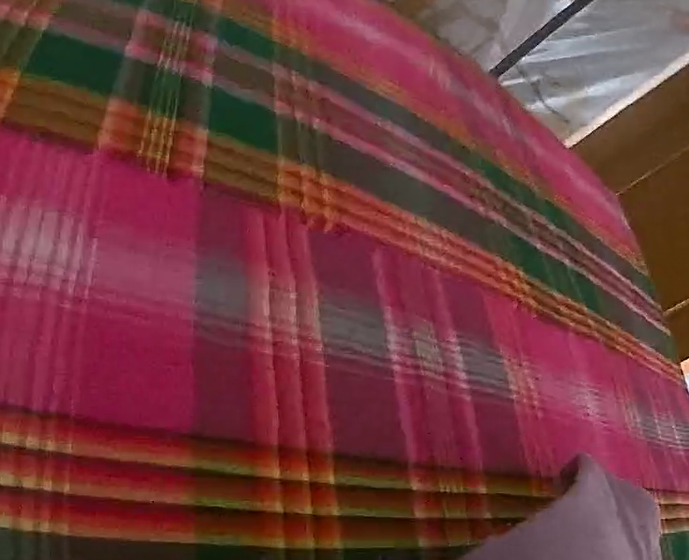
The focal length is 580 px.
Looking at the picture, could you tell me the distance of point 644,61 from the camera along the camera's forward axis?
63.58 inches

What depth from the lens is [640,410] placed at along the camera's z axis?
36.6 centimetres

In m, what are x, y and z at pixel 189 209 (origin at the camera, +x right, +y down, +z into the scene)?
(-0.054, -0.026, 0.198)

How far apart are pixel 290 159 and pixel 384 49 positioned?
0.204 metres

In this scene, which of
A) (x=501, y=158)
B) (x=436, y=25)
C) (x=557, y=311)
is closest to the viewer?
(x=557, y=311)

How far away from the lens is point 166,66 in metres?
0.238

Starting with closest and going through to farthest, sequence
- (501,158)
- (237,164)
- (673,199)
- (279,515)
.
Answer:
(279,515) < (237,164) < (501,158) < (673,199)

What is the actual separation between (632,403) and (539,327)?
114 mm

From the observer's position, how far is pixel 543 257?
0.378 meters

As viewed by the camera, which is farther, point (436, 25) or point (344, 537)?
point (436, 25)

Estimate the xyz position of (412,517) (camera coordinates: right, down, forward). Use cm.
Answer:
(2.4, 8.0, 18.4)

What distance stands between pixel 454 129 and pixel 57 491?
35.4 cm

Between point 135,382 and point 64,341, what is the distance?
2.3 centimetres

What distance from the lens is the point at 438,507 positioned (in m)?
0.194

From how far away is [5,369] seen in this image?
5.03 inches

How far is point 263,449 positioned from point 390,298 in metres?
0.099

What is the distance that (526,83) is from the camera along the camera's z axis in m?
1.753

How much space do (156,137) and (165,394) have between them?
0.347 ft

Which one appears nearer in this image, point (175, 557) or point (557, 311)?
point (175, 557)

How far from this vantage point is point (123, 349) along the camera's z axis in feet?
0.500

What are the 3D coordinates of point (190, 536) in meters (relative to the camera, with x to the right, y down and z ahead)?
(-0.040, 0.065, 0.134)

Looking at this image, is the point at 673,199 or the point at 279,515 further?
the point at 673,199

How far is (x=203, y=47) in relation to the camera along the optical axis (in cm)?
26.4
